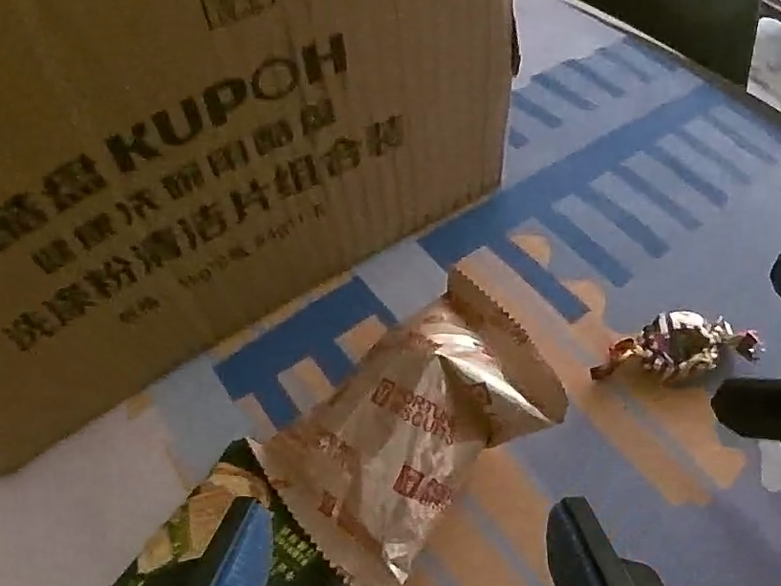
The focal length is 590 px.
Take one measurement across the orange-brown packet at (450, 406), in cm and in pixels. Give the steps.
True size ≈ 7.9 cm
Edge pixels: (310, 536), (527, 335)
Apparent size = √((527 − 310)² + (536 − 335)²) = 296 px
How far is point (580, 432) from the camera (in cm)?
17.6
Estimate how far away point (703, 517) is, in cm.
15.8
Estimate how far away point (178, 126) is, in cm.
12.8
